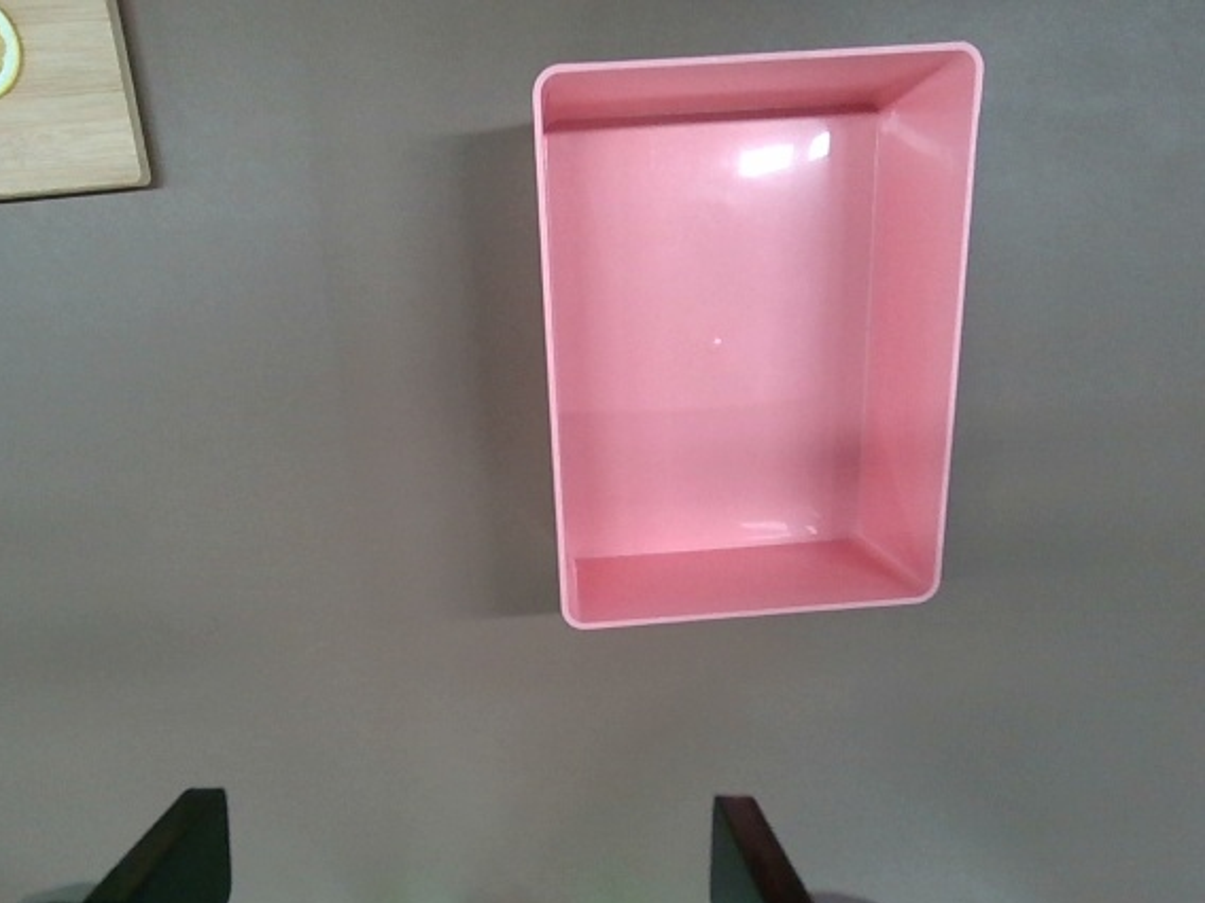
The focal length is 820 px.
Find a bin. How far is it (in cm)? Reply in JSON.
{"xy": [762, 338], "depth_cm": 57.0}
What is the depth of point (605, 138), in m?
0.529
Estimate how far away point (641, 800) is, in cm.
67.4
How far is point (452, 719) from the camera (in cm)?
64.4
